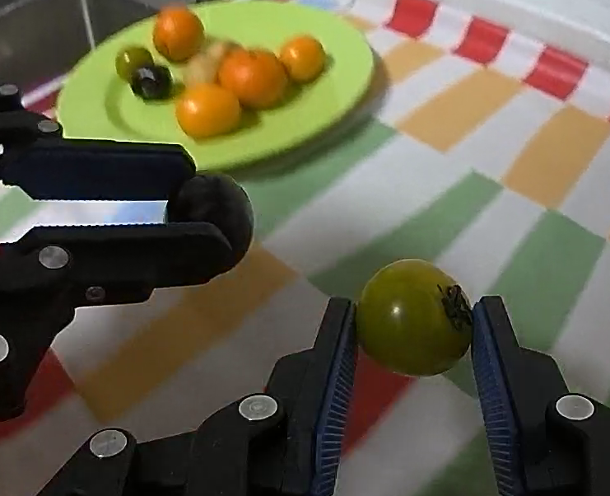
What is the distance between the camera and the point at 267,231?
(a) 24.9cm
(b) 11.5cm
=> (a) 24.9cm
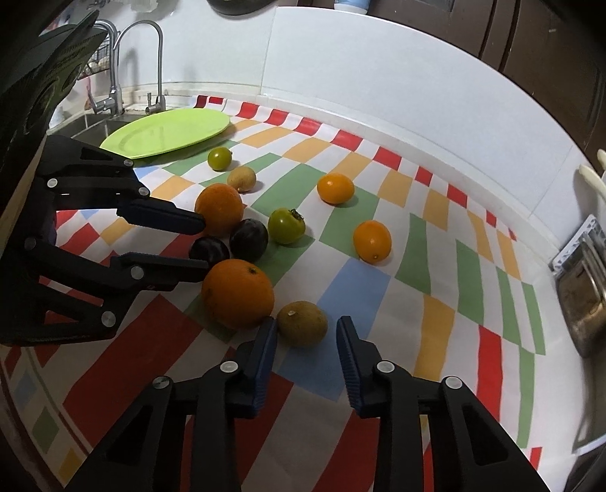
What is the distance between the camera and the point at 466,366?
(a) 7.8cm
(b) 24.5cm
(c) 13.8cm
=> (c) 13.8cm
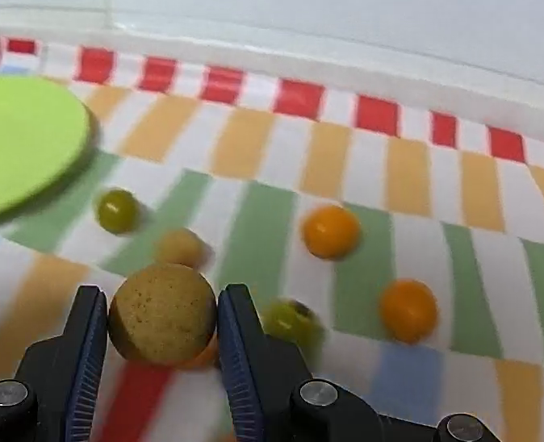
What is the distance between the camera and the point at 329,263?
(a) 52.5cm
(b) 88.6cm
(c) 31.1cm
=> (c) 31.1cm
